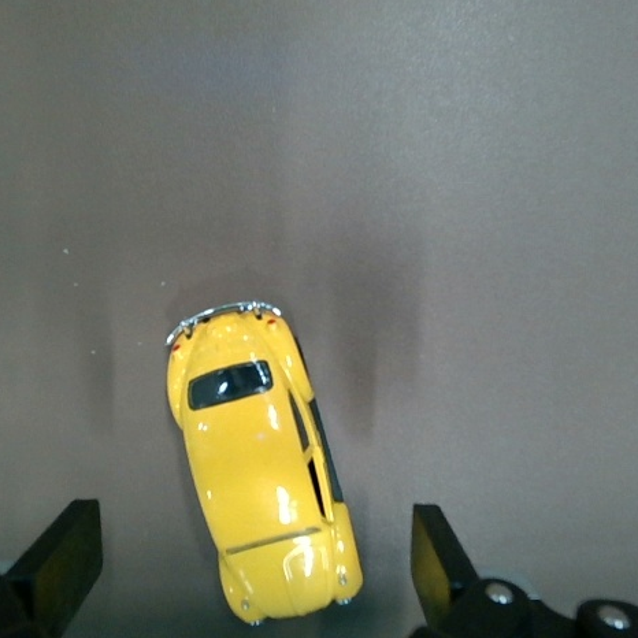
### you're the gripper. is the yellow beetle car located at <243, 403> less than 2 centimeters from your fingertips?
no

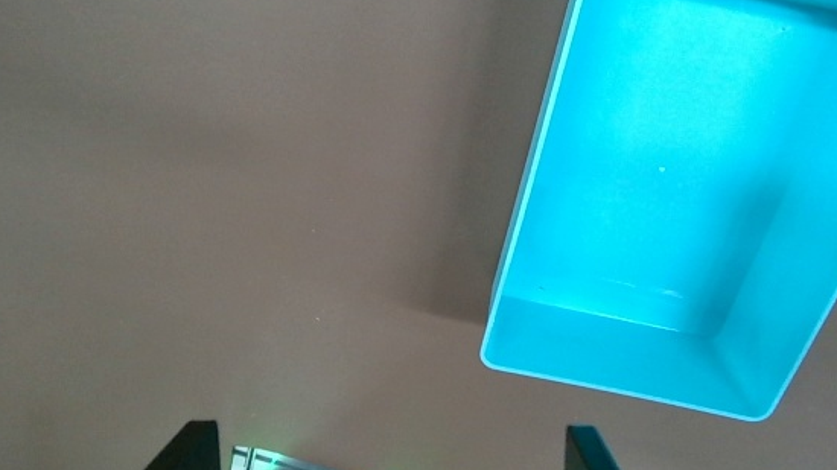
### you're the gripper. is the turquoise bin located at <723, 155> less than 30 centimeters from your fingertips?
no

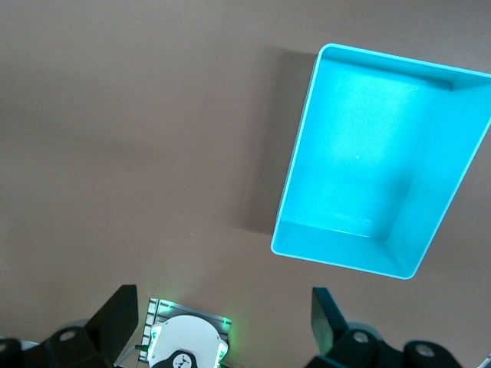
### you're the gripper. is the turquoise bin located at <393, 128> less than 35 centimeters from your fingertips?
no

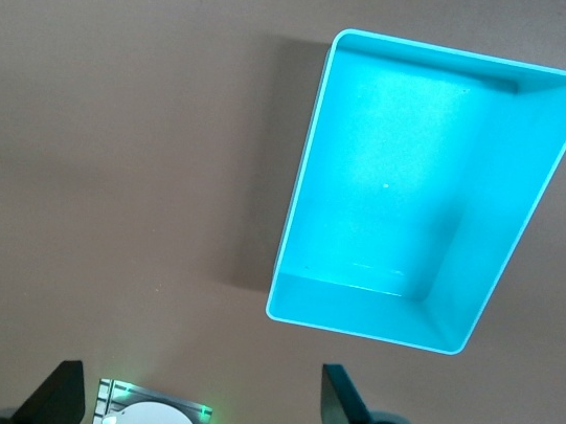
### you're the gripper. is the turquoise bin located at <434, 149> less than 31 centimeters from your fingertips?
no

